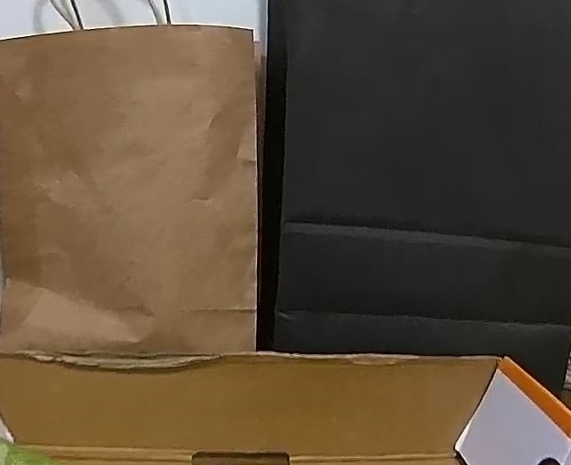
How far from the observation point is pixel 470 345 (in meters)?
0.498

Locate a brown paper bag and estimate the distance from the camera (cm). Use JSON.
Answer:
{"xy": [125, 191], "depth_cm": 48.6}

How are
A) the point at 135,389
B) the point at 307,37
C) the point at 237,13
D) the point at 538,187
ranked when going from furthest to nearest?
1. the point at 237,13
2. the point at 538,187
3. the point at 307,37
4. the point at 135,389

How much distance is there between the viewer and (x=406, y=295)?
48.4 centimetres

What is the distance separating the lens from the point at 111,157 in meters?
0.485

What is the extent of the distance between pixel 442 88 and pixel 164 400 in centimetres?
29.2

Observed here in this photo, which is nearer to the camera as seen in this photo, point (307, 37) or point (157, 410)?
point (157, 410)

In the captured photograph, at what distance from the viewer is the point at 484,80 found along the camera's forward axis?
1.531 feet

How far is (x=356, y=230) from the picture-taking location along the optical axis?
471mm

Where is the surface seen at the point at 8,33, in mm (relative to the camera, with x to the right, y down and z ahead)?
(-224, -178, 510)

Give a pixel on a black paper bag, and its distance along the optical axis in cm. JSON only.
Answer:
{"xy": [430, 165], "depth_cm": 47.2}

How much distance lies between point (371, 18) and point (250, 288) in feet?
0.732

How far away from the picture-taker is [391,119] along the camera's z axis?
1.520ft

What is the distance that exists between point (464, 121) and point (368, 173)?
0.085m

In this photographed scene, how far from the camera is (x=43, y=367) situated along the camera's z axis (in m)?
0.348

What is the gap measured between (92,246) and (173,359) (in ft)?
0.550

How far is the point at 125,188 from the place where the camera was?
1.595 ft

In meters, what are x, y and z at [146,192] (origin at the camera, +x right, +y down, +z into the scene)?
(-0.103, -0.031, 0.487)

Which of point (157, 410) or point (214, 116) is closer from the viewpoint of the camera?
point (157, 410)
